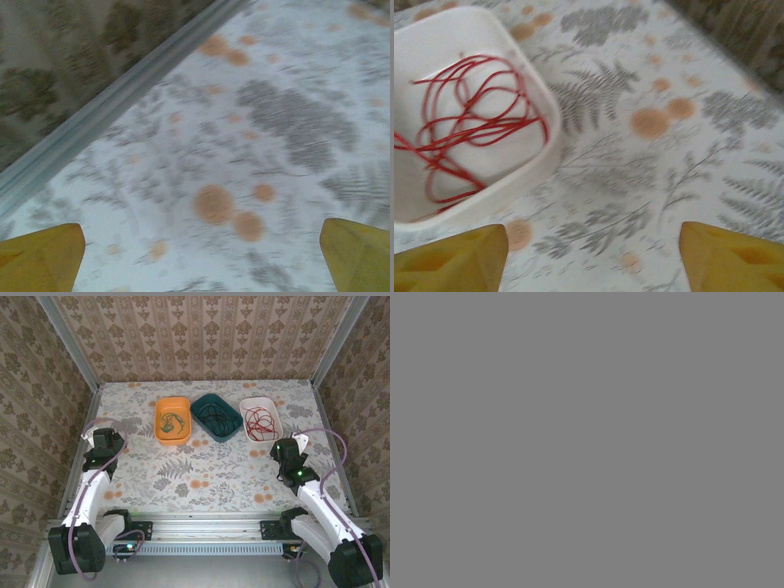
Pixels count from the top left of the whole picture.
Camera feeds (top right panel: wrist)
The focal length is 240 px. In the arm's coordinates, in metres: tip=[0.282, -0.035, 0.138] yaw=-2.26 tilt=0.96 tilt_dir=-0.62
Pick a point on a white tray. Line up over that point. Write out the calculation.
White tray: pixel (543, 155)
Where the gripper would land: (607, 259)
Gap right in the image ≈ -0.044 m
Gap up in the image ≈ 0.071 m
Image right, in the arm's axes = (cos(yaw), sin(yaw)) = (cos(-2.26), sin(-2.26)) = (-0.636, -0.772)
Image up, in the arm's axes = (-sin(yaw), cos(yaw)) = (0.772, -0.636)
Move = gap right * image right + gap up * image up = -0.044 * (-0.636, -0.772) + 0.071 * (0.772, -0.636) = (0.083, -0.011) m
New position = tip + move = (0.282, -0.035) + (0.083, -0.011) = (0.365, -0.046) m
Distance to move = sqrt(0.083^2 + (-0.011)^2) = 0.084 m
Lined up before moving (within 0.02 m)? 0.084 >= 0.02, so no
